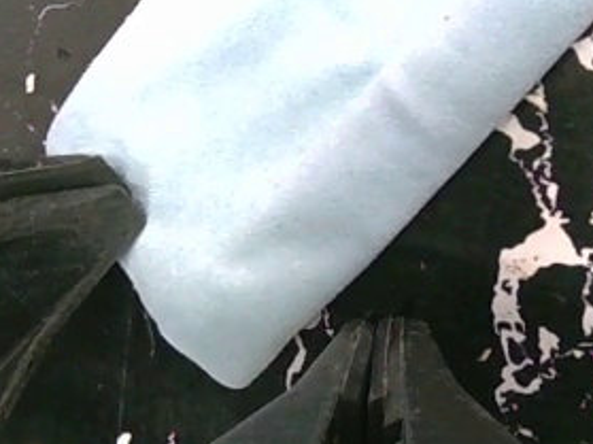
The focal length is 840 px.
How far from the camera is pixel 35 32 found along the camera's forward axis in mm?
169

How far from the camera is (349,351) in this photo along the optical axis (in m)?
0.126

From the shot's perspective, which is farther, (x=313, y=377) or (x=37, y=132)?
(x=37, y=132)

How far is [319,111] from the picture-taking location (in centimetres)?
14.8

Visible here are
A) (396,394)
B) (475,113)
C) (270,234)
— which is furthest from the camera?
(270,234)

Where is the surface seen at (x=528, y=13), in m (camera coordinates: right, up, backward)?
(0.036, 0.032, -0.126)

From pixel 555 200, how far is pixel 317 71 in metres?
0.046

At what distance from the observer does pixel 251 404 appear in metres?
0.169

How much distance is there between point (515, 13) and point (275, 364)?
8.0cm

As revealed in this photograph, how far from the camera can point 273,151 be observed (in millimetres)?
153

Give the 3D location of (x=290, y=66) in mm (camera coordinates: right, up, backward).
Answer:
(-1, 27, -148)

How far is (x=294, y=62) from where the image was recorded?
14.7cm

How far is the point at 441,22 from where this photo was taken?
0.132 m

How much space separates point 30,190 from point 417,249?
0.066 meters

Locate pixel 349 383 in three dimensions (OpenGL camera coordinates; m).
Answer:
(0.007, -0.022, -0.112)

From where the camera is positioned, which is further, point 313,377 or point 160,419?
point 160,419

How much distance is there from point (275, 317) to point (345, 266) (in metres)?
0.018

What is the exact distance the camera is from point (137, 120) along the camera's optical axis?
163 mm

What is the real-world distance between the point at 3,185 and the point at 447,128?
2.89 inches

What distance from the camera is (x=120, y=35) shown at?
16.1 cm

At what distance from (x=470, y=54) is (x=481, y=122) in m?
0.011

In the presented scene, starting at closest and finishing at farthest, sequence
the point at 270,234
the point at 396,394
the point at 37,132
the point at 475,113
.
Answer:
the point at 396,394, the point at 475,113, the point at 270,234, the point at 37,132

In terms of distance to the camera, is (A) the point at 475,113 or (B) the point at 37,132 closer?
(A) the point at 475,113
